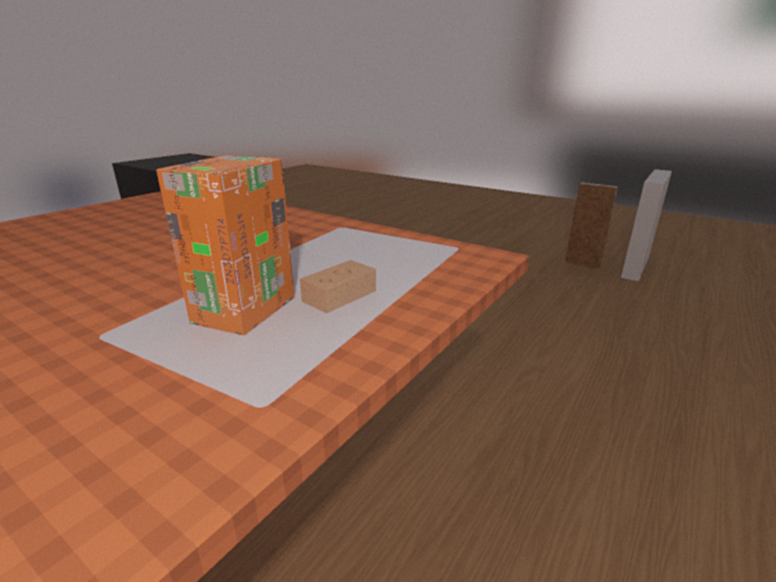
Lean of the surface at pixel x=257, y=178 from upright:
0 deg
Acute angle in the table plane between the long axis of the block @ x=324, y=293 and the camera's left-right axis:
48 deg
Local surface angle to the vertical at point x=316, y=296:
0 deg
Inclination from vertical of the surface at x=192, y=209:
0 deg
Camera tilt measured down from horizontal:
25 deg
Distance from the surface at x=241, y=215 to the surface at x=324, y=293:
0.13 metres
